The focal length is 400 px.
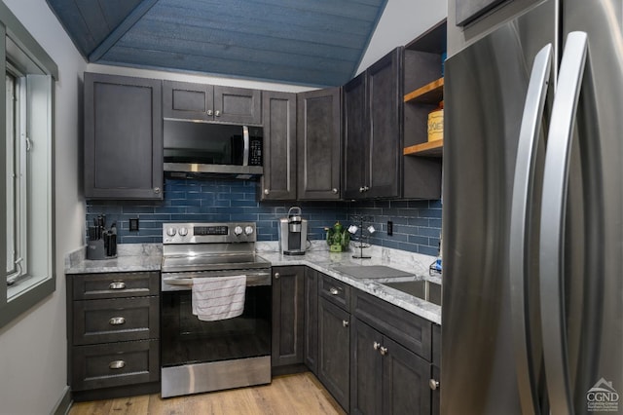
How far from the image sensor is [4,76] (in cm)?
160

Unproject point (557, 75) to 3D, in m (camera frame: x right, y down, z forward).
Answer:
(0.45, -0.24, 0.73)

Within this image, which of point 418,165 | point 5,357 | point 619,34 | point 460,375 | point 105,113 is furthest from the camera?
point 105,113

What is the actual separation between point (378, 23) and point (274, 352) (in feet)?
8.72

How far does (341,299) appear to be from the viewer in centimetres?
237

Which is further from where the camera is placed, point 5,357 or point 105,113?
point 105,113

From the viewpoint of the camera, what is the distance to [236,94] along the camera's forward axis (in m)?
3.13

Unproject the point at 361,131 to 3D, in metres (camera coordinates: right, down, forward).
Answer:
(0.36, -0.55, 2.87)

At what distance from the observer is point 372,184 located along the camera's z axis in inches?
107

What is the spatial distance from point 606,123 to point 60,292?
2758 mm

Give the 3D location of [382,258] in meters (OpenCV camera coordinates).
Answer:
(0.54, 0.39, 3.05)

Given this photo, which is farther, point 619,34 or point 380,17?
point 380,17

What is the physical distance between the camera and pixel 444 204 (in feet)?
3.60

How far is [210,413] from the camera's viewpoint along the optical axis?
2.46 metres

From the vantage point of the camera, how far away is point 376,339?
1965mm

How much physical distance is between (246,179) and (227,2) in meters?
1.37

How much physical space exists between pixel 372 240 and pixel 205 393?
1.67 metres

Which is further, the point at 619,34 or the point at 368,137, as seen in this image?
the point at 368,137

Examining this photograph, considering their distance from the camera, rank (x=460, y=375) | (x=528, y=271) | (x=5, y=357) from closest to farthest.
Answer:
(x=528, y=271), (x=460, y=375), (x=5, y=357)

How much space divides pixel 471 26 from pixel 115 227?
2.92m

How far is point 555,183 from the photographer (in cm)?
68

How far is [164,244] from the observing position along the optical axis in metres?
3.16

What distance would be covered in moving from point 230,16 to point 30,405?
2.68 m
